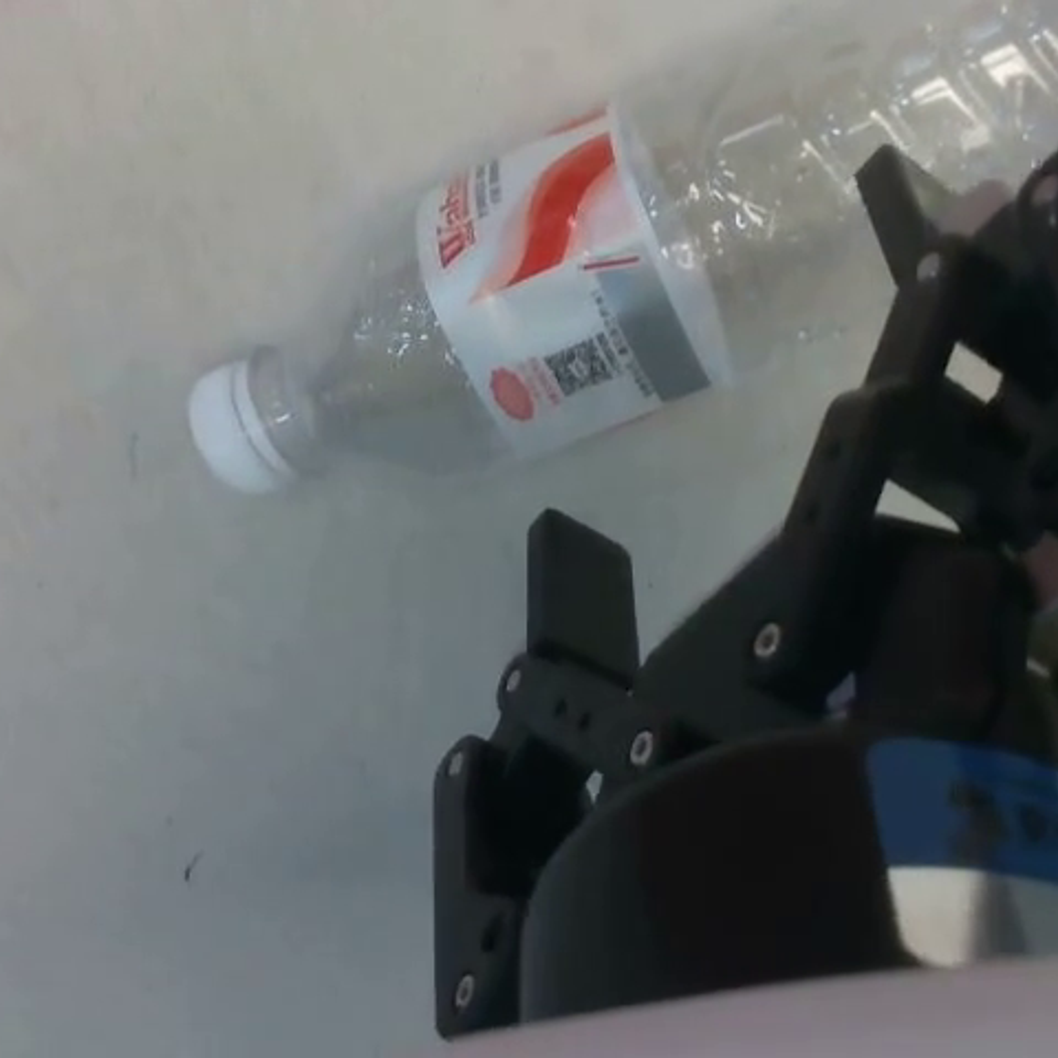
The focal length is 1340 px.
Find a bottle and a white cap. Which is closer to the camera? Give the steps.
Bottle: pixel (620, 265), depth ≈ 26.8 cm
White cap: pixel (228, 430), depth ≈ 31.1 cm
Comparison: 26.8 < 31.1
Closer: bottle
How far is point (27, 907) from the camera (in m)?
0.480
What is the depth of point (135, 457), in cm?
36.5
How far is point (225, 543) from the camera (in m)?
0.383
